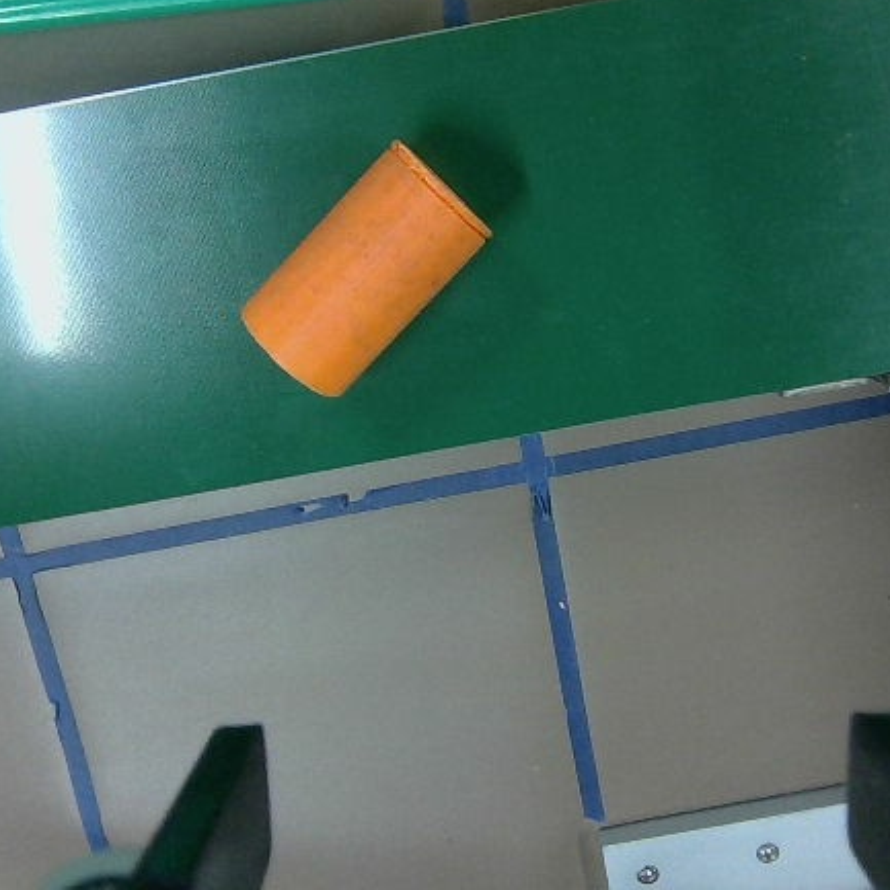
> fingertips—the plain orange cylinder at (401,233) distance?
20 centimeters from the fingertips.
